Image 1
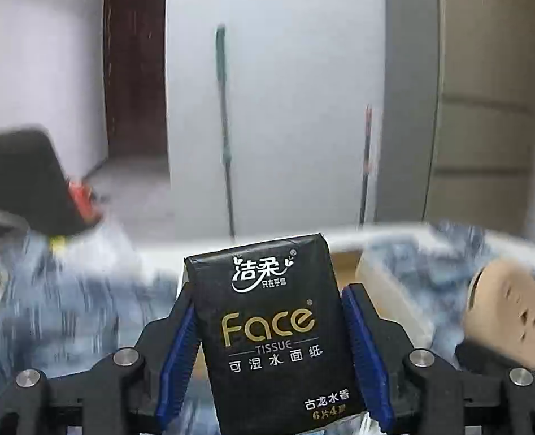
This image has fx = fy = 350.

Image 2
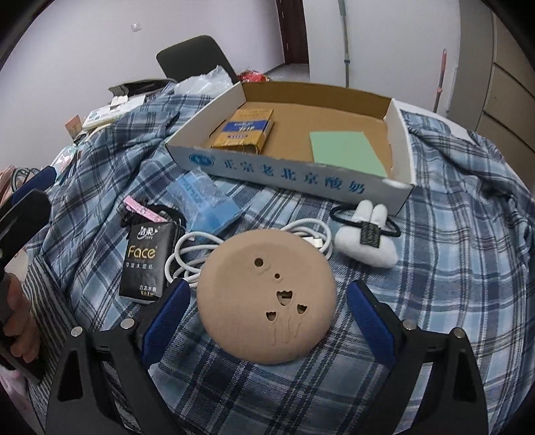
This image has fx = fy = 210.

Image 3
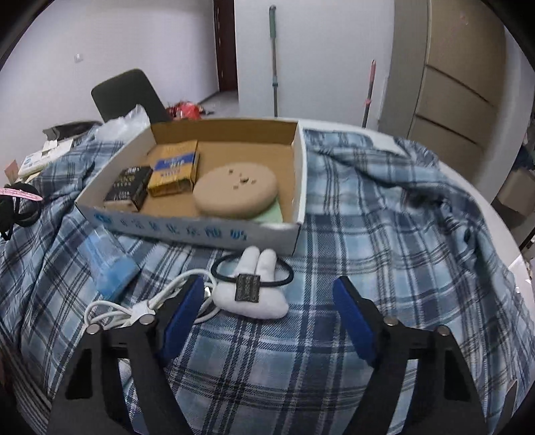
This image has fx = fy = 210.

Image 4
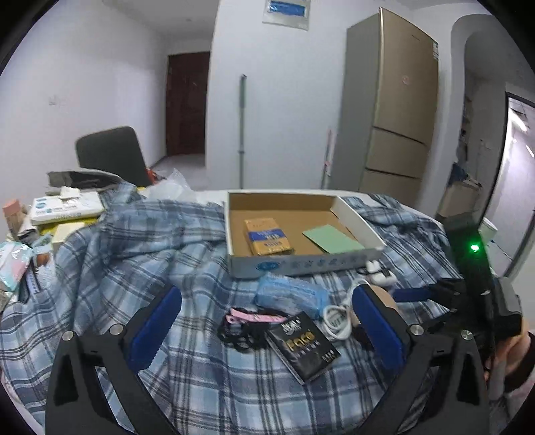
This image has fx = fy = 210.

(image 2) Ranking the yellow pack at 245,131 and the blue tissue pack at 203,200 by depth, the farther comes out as the yellow pack.
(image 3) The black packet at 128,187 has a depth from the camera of 0.195 meters.
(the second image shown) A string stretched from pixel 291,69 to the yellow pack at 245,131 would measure 3.723 meters.
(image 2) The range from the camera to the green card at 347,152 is 0.195 meters.
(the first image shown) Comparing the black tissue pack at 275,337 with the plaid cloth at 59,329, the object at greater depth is the plaid cloth.
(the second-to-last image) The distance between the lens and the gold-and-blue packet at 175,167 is 0.220 meters.
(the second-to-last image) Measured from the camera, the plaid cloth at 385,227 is 0.172 meters away.
